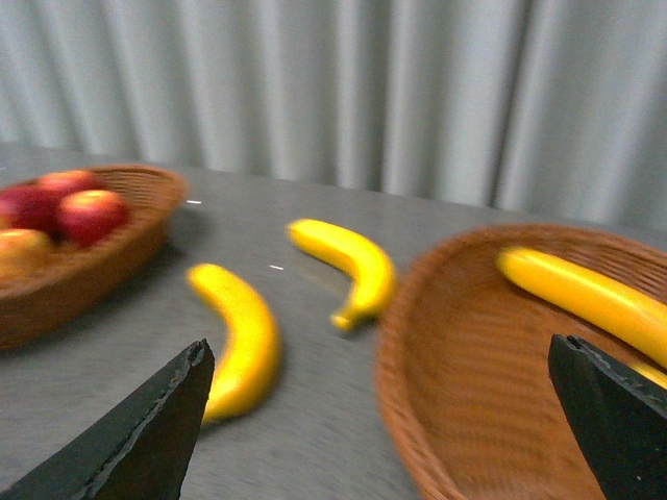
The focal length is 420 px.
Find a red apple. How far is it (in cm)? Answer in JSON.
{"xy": [89, 214], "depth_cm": 43.1}
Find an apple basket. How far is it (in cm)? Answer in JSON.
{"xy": [40, 301], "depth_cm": 33.8}
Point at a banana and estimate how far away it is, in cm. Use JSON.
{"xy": [246, 372], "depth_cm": 28.7}
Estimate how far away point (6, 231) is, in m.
0.373
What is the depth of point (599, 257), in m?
0.375
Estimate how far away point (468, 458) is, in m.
0.251
